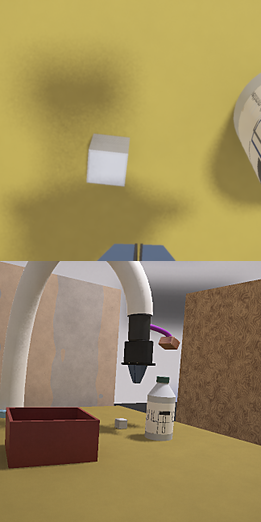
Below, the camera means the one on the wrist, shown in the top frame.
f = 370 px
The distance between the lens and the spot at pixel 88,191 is twenty-seven centimetres.
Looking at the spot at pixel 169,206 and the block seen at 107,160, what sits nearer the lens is the block seen at 107,160.
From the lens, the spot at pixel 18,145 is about twenty-five centimetres away.
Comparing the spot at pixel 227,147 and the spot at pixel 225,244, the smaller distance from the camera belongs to the spot at pixel 227,147.
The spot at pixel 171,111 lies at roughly twenty-four centimetres from the camera.
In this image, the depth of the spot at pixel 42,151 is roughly twenty-five centimetres.
